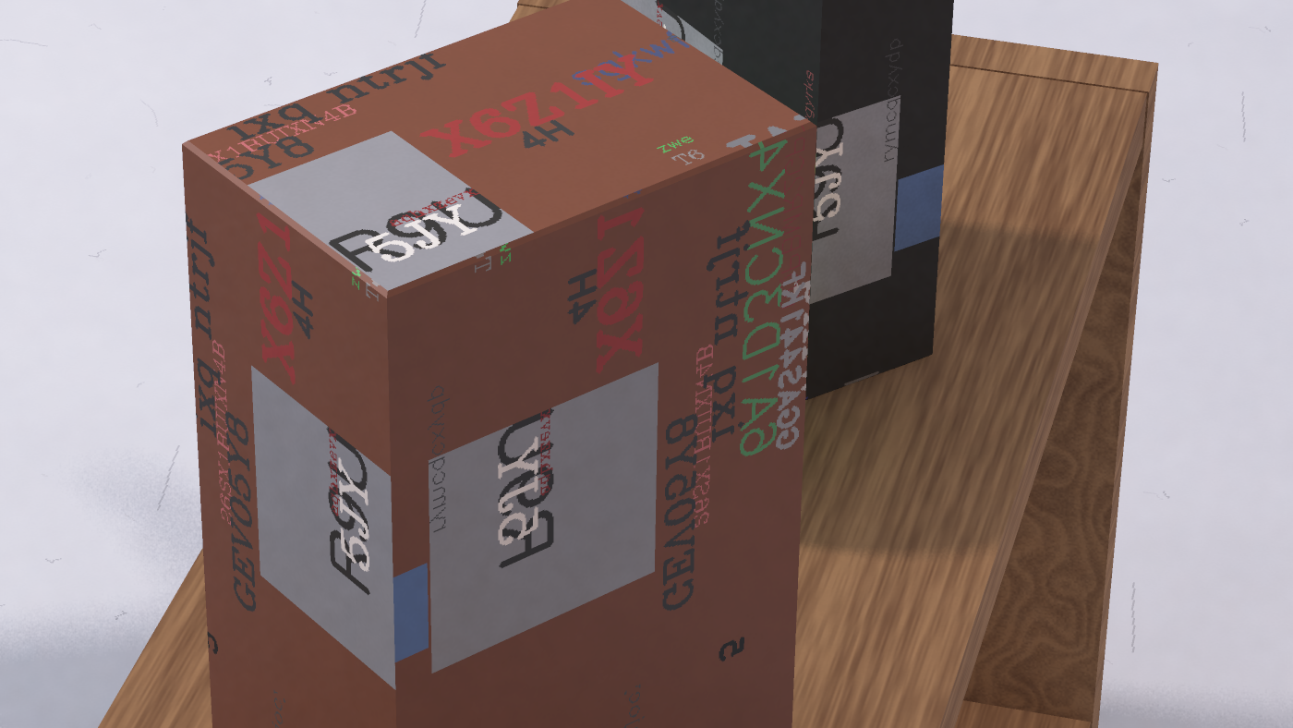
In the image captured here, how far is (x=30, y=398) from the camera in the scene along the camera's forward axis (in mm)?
1391

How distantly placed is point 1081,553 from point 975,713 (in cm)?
6.3

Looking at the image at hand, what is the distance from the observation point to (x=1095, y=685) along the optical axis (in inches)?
48.44

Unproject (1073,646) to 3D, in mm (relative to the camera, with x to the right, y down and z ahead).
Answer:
(119, 79, 1225)

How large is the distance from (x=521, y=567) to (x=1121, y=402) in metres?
0.426

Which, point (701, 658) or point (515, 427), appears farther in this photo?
point (701, 658)

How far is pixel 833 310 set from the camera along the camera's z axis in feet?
3.265

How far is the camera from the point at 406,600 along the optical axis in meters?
0.765

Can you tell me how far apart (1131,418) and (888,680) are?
1.590 feet

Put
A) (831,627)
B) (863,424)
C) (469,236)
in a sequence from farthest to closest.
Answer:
(863,424) > (831,627) > (469,236)

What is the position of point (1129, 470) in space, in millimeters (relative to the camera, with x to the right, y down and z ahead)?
(150, 33, 1367)

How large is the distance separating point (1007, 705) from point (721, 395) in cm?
46.6

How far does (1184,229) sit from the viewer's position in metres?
1.485

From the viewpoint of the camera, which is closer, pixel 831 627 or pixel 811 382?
pixel 831 627

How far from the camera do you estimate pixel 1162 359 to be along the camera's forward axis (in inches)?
55.85

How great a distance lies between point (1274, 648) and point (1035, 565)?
0.375 feet

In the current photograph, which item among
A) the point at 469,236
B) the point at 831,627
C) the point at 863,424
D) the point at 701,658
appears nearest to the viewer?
the point at 469,236

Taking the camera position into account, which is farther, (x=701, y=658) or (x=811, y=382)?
(x=811, y=382)

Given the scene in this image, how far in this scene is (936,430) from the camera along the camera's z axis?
997 millimetres

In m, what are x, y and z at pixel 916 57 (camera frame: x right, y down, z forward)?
(0.060, -0.068, 0.970)

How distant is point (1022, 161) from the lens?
3.592ft

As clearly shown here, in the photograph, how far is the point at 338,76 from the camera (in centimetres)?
156.2

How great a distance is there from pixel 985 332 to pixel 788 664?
206mm
